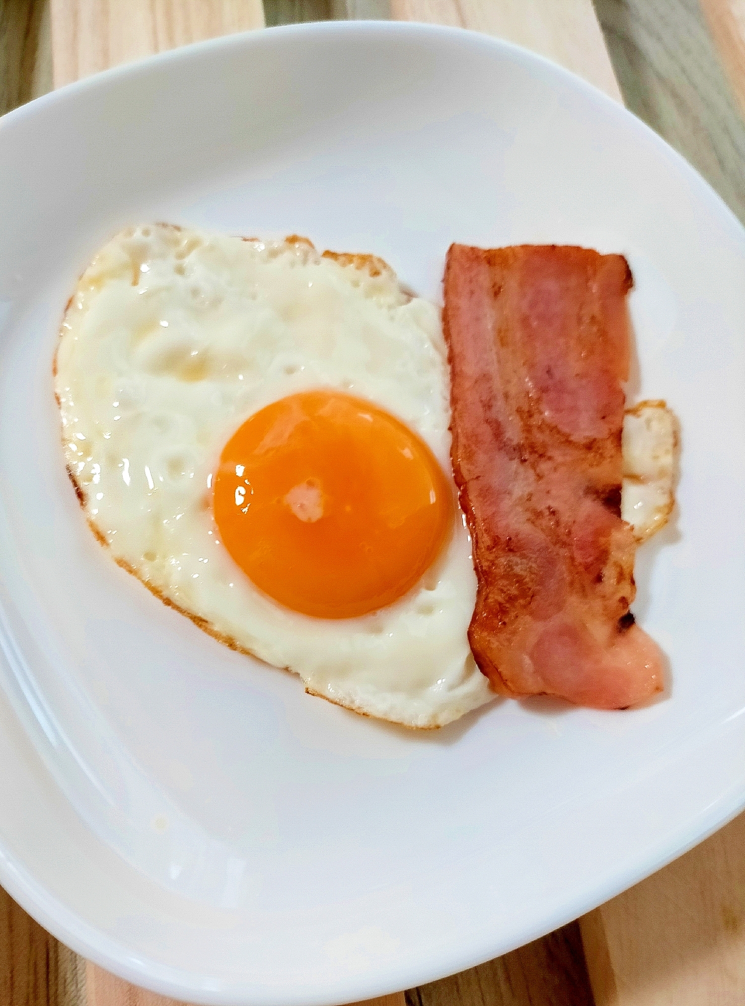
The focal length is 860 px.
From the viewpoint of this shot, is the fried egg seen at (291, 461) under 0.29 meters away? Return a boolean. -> True
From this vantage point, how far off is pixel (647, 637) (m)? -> 0.15
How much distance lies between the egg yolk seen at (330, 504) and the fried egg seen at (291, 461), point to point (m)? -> 0.01
